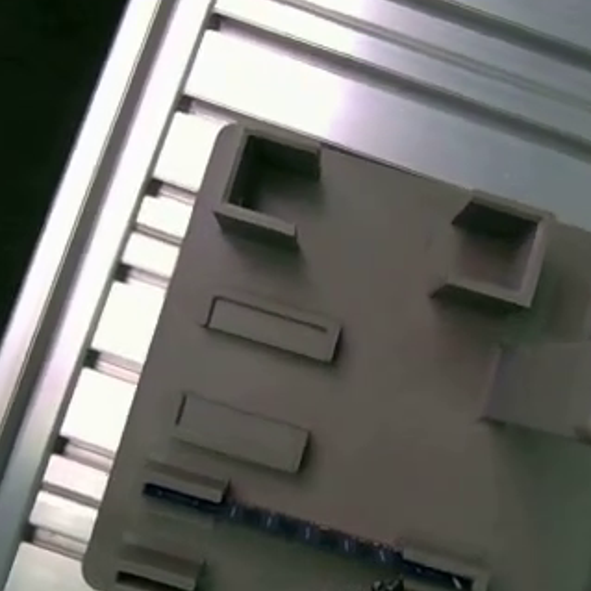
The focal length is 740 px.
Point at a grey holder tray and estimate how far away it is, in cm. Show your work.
Position in the image: (412, 375)
Endpoints: (369, 583), (487, 197)
Apparent size = √((487 - 369)² + (583 - 197)²) = 404 px
True size ≈ 16.5 cm
Distance = focal length · true size / apparent size = 740 · 16.5 / 404 = 30.2 cm
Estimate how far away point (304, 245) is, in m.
0.316
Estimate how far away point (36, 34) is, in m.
1.161
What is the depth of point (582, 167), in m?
0.327
